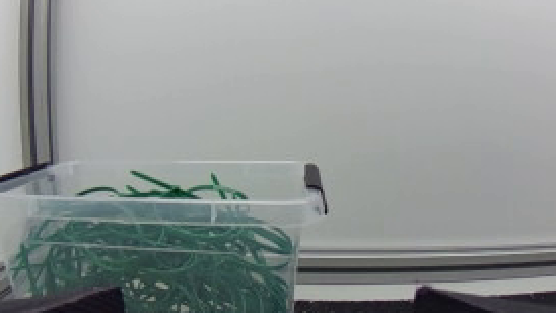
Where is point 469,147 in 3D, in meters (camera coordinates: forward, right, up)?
(0.611, 0.270, 0.015)

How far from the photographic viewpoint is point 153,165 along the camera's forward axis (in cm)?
47.8

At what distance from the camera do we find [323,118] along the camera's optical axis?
61.7 cm

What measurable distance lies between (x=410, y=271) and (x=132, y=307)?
39.7 centimetres

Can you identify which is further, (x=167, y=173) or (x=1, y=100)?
(x=1, y=100)

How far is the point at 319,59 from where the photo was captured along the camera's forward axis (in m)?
0.606

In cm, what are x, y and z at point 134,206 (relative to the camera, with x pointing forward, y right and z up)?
(30.1, -9.7, -3.3)

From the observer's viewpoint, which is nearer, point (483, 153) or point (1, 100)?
point (1, 100)

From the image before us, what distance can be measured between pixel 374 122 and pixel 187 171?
0.272m

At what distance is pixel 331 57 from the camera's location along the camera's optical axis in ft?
1.985

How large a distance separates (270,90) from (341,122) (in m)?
0.105

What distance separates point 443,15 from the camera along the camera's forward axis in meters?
0.587

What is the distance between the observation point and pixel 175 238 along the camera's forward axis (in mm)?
311

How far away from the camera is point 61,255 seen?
32.4 centimetres

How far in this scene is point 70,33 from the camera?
0.617m

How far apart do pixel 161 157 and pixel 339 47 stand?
290 millimetres

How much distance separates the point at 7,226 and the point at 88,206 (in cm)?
9.2

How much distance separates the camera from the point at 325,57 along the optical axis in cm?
60.5

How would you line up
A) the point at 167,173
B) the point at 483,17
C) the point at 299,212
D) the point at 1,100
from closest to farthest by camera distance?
the point at 299,212 < the point at 167,173 < the point at 1,100 < the point at 483,17

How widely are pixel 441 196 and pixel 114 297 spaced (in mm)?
589

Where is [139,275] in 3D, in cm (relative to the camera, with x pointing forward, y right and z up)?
(32.2, -10.3, -8.8)

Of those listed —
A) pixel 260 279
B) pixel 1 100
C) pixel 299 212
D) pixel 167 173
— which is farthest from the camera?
pixel 1 100
